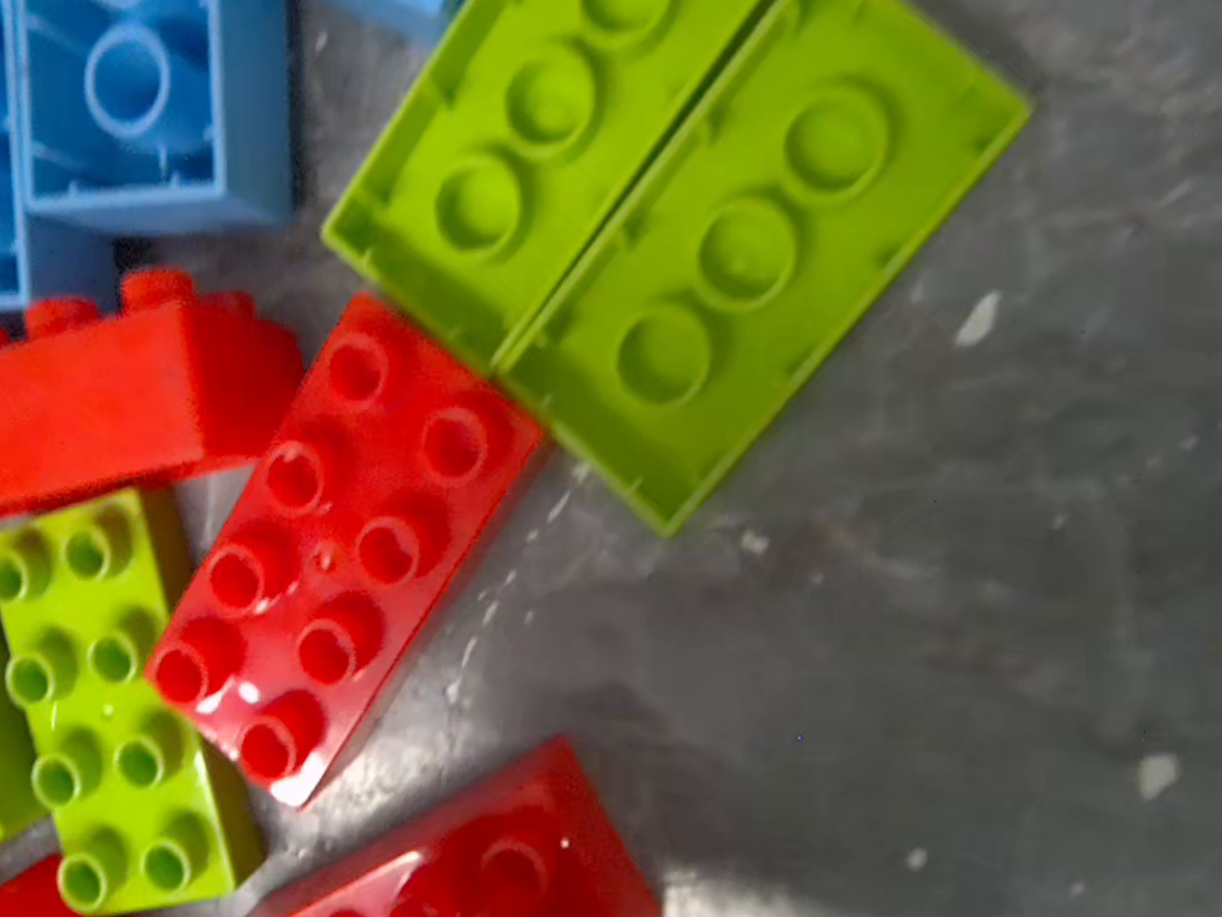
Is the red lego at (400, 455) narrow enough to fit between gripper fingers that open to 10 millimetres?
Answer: No.
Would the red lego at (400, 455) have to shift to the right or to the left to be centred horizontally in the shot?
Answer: right
